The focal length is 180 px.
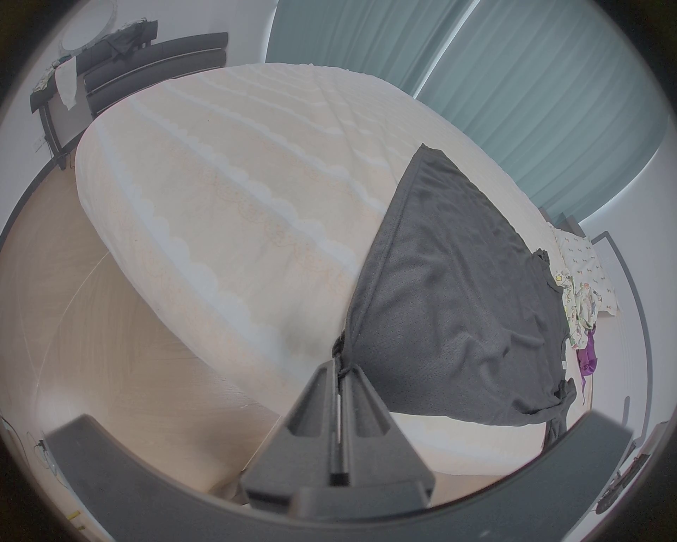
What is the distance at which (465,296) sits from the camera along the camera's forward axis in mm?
151

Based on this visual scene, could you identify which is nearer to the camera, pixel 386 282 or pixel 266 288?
pixel 266 288

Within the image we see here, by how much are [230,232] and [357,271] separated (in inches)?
3.71

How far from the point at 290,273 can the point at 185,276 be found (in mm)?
70

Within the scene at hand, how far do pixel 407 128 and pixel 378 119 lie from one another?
0.298 ft

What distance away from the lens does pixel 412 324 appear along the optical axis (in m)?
0.121

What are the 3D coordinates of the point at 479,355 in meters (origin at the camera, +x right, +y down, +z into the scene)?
(0.124, 0.074, 0.127)

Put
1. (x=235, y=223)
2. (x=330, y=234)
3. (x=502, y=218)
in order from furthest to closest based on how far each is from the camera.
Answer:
(x=502, y=218)
(x=330, y=234)
(x=235, y=223)

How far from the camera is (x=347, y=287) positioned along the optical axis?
12.6 cm

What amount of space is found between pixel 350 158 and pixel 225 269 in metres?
0.181

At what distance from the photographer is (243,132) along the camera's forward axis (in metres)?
0.165

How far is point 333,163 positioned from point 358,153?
0.055 meters

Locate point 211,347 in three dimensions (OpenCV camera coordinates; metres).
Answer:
(-0.077, 0.047, 0.093)

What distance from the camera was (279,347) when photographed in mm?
98

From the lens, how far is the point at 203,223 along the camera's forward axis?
0.110 metres

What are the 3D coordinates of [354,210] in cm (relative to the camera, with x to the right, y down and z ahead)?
(1.5, -5.5, 16.0)

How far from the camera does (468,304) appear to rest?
14.8 cm

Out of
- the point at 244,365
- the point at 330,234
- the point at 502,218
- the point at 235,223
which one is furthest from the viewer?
the point at 502,218

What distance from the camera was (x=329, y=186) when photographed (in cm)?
16.4

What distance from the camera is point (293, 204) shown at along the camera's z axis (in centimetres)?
14.1

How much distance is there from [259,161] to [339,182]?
0.263ft

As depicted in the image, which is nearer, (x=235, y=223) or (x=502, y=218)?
(x=235, y=223)
